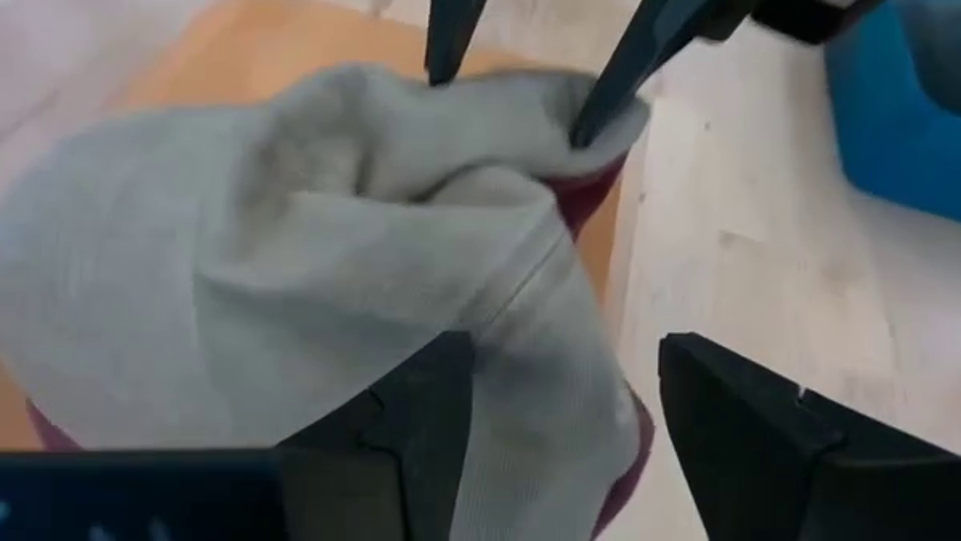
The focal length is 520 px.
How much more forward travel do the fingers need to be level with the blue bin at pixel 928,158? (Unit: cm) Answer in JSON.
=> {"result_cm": 19.2}
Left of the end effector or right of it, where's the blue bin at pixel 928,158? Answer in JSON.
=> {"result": "right"}
